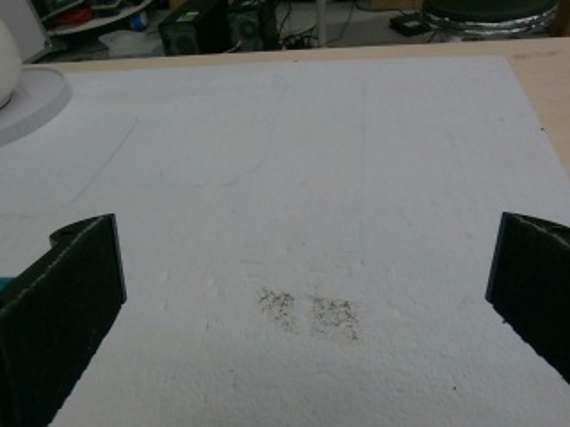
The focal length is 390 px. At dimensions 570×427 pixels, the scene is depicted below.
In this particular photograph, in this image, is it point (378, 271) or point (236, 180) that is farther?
point (236, 180)

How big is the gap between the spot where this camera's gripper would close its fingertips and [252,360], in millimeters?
89

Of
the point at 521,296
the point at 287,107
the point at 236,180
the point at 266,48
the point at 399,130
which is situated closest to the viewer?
the point at 521,296

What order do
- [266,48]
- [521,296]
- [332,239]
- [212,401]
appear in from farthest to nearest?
[266,48] → [332,239] → [212,401] → [521,296]

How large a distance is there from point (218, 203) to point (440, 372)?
6.31 inches

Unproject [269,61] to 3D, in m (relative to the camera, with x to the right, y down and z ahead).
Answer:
(-0.018, -0.178, 0.450)

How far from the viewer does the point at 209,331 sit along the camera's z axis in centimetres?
18.8

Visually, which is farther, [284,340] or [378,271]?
[378,271]

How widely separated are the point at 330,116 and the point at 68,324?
284mm

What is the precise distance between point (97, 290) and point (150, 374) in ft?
0.379

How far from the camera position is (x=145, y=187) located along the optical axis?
0.277 meters

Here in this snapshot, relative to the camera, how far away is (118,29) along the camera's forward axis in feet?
8.569

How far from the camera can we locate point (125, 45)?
7.823 ft

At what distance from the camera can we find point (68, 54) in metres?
2.367

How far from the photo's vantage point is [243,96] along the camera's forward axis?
1.184ft

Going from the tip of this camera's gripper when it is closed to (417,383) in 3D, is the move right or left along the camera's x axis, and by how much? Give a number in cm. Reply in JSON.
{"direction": "right", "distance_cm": 5.3}

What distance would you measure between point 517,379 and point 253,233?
0.146 m

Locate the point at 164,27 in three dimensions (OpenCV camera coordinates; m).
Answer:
(-0.477, -0.737, 1.499)

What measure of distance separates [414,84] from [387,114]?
0.186 ft

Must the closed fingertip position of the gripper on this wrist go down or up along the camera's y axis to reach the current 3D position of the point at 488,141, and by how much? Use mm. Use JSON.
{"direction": "up", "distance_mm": 60}

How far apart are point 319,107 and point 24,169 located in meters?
0.256

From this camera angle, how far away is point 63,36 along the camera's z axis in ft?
8.077

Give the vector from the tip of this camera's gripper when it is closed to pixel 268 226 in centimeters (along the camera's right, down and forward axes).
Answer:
(-1.3, 0.0, 12.4)

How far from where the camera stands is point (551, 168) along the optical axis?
257 mm

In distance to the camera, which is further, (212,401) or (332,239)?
(332,239)

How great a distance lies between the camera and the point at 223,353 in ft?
0.590

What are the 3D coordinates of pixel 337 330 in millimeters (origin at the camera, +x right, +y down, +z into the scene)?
(25, 55, 184)
